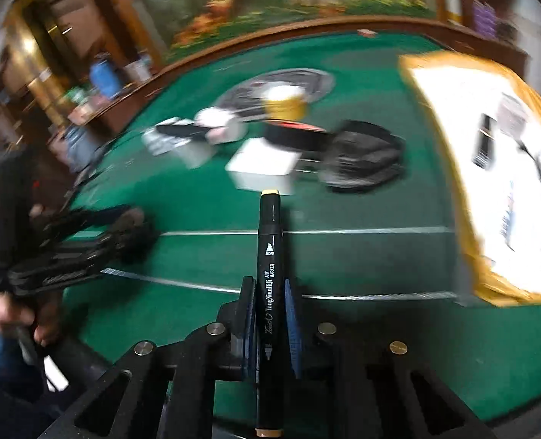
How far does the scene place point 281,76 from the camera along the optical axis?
365mm

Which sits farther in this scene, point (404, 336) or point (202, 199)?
point (202, 199)

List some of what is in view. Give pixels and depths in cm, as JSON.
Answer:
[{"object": "black art marker", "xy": [269, 284], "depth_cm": 11.0}]

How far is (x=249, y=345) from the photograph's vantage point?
71 millimetres

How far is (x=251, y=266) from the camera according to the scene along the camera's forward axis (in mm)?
155

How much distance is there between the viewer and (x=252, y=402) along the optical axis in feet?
0.323

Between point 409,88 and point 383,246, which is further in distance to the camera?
point 409,88

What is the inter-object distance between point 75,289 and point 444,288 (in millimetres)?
344

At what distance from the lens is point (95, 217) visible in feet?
0.663

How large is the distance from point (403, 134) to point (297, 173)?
120mm

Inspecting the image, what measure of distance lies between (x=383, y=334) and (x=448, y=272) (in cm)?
5.7

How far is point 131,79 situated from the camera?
127.3 cm

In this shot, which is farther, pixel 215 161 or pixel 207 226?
pixel 215 161

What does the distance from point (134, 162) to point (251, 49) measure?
55.0 cm

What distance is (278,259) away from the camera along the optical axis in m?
0.122

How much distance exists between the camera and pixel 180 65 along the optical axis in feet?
3.845

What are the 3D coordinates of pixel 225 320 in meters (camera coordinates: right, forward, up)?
(-0.017, 0.083, -0.038)

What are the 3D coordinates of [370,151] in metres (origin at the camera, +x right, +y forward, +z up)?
(0.074, 0.158, 0.051)
